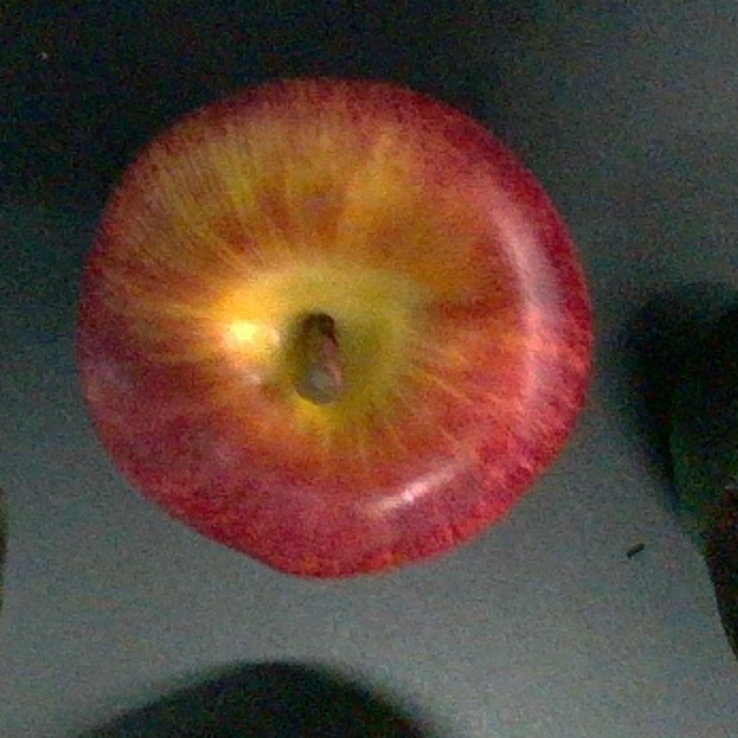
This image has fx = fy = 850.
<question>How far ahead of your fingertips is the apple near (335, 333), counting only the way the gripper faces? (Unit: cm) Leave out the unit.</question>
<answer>2.1</answer>
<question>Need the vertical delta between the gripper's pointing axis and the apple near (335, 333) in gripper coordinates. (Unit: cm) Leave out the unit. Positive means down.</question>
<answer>-1.2</answer>
